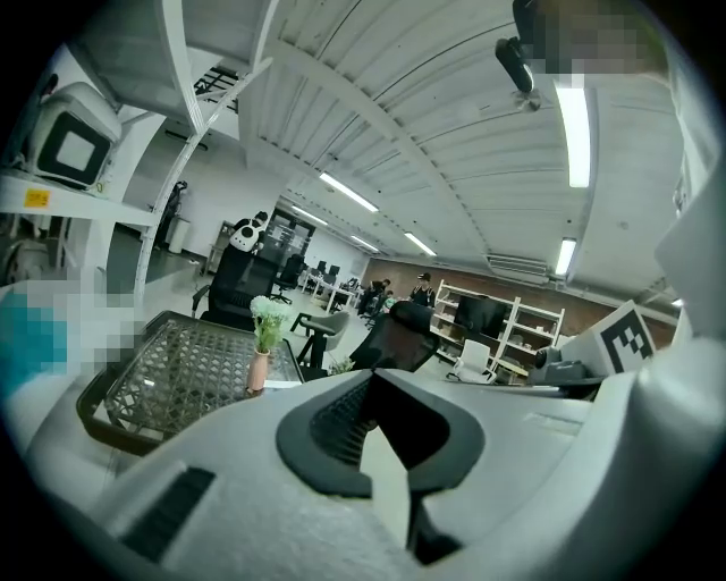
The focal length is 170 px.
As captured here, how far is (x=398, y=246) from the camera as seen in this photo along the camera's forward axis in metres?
5.29

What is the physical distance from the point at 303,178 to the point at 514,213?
4387mm

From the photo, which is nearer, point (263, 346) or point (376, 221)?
point (263, 346)

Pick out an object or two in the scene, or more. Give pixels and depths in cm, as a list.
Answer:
- flowers (269,313): 42.8 cm

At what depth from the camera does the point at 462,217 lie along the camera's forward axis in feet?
8.62

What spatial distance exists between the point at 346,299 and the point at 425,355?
139.28 inches

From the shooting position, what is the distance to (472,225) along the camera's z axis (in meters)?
2.89

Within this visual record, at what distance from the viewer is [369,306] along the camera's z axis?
15.814ft

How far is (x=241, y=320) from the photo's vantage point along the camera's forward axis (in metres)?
1.21

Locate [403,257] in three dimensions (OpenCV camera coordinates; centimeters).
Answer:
(113.2, -100.7, 536.7)

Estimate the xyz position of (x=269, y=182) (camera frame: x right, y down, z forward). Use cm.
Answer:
(-253.1, -273.9, 364.0)

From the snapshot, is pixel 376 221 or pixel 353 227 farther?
pixel 353 227

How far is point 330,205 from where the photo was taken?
4707 millimetres

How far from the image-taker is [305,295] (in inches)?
202.08

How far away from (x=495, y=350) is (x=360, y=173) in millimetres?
4551

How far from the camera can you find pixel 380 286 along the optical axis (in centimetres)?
475.3

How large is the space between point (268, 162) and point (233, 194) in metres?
1.12

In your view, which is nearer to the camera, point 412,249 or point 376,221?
point 376,221
